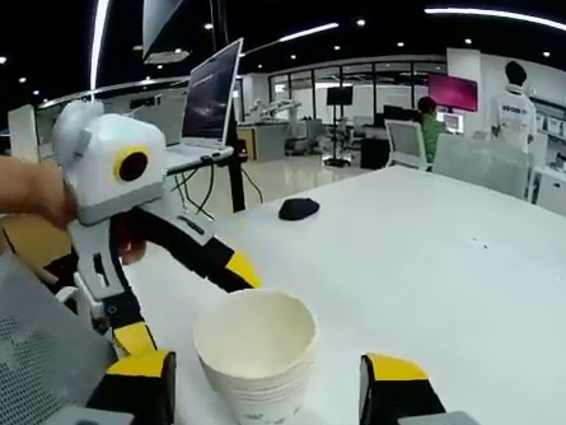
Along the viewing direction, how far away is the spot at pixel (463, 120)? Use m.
2.316 m
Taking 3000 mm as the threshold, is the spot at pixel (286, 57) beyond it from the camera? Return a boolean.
true
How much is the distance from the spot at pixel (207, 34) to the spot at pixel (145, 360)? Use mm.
5214 mm
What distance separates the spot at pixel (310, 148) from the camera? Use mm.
5161 mm
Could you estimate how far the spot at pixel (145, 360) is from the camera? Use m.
0.083 m
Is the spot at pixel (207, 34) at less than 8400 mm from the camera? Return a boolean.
true
